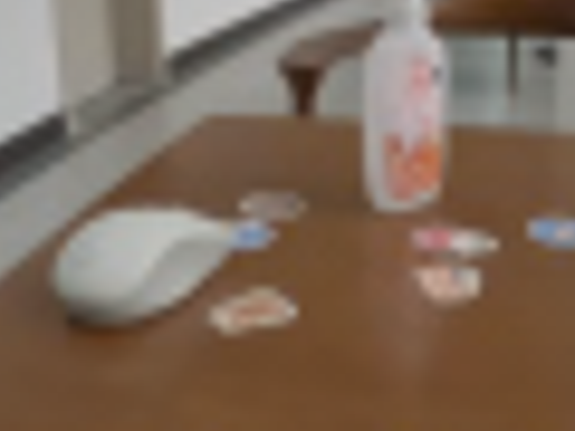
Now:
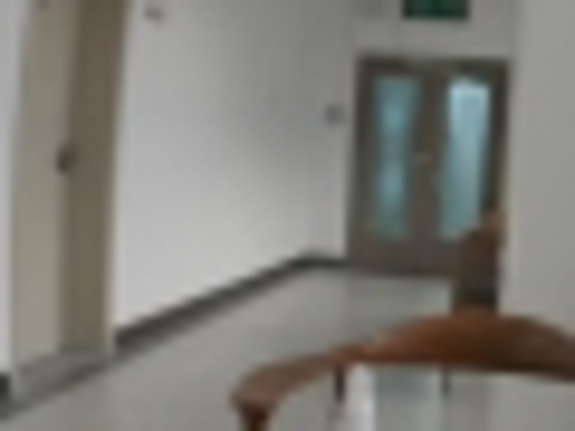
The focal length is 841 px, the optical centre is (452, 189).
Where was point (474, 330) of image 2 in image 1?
out of view
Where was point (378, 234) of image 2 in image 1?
out of view
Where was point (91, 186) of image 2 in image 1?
out of view
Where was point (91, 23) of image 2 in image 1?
out of view
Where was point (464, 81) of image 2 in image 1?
out of view
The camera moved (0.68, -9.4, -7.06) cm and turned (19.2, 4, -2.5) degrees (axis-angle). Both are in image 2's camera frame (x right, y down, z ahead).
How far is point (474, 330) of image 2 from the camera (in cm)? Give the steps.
Match in image 1: out of view, so can't triangulate
Depth by eye ≈ 132.7 cm
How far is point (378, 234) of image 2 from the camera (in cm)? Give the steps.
Match in image 1: out of view, so can't triangulate
Depth by eye ≈ 763.3 cm
